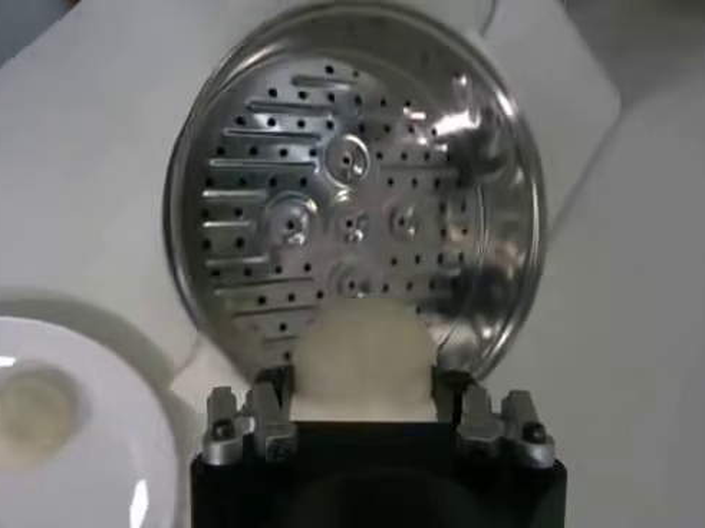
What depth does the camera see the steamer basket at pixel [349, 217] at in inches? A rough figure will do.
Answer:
16 inches
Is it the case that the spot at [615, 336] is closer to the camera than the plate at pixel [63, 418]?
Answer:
no
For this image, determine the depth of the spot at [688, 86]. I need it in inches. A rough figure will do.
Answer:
30 inches
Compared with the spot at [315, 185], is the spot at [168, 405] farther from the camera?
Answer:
yes
